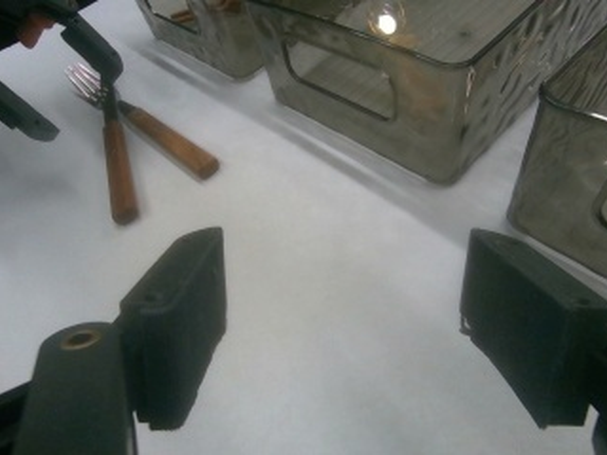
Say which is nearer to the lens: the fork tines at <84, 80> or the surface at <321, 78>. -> The surface at <321, 78>.
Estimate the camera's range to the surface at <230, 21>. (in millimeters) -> 288 mm.
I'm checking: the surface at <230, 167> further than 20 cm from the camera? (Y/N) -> Y.
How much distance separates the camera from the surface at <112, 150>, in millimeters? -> 286 mm.
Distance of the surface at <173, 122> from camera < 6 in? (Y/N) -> N.
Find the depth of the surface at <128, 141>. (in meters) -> 0.31 m.
